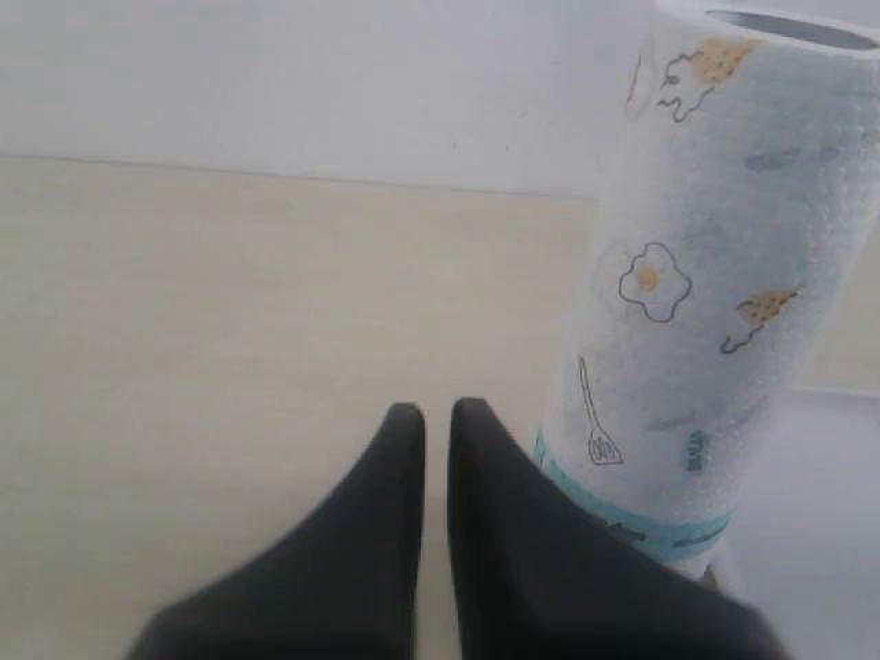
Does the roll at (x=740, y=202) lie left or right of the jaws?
right
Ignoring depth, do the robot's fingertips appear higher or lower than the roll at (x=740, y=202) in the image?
lower
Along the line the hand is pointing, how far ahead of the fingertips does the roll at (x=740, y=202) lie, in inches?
3.3
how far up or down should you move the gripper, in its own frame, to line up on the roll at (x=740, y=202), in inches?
1.2 up
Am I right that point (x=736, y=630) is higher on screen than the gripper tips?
no
